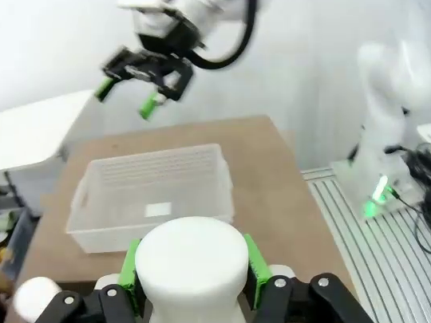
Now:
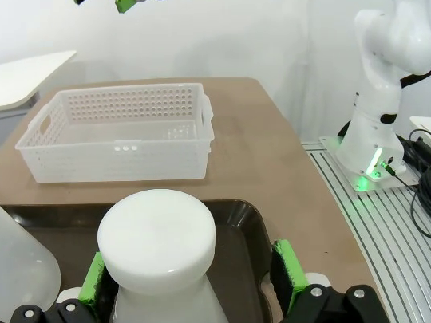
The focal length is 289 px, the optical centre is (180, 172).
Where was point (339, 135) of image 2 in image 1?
[349, 157]
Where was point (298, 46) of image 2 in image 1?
[305, 58]
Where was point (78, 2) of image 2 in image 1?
[101, 100]
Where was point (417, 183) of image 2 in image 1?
[422, 199]
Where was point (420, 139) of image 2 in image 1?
[427, 150]
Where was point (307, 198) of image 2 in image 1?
[314, 249]
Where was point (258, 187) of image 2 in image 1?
[273, 244]
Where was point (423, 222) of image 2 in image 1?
[426, 240]
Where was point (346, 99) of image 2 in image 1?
[356, 103]
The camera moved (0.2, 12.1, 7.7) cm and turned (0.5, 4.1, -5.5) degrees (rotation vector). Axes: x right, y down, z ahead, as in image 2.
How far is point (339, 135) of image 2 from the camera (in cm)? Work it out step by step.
In image 1: (349, 157)
Lens distortion: too large to triangulate
Estimated depth ≈ 77.0 cm
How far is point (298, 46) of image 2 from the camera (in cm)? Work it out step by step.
In image 1: (305, 58)
Lens distortion: too large to triangulate
Estimated depth ≈ 126.1 cm
